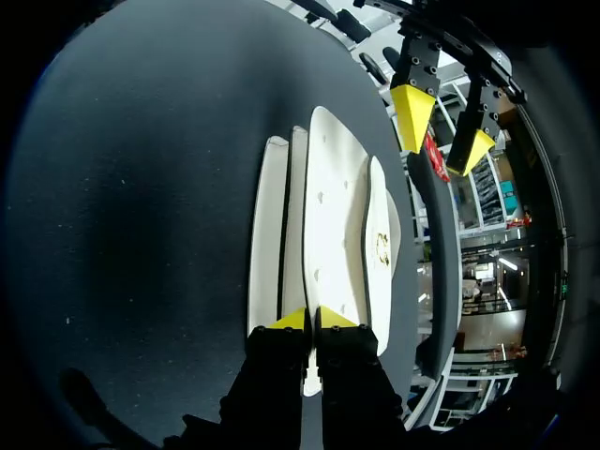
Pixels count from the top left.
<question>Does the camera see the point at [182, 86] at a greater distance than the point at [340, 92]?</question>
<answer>no</answer>
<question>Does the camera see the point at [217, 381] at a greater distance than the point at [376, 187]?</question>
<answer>no</answer>
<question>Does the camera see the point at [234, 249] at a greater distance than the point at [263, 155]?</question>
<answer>no</answer>
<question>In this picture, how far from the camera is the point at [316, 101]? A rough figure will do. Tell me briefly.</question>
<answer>I'd estimate 24 centimetres.</answer>
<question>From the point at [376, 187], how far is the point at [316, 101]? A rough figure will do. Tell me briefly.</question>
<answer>They're about 17 centimetres apart.</answer>
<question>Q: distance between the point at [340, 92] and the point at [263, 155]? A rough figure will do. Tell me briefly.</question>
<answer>~25 centimetres</answer>
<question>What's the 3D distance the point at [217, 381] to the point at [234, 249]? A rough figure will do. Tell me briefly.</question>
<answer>About 10 centimetres.</answer>
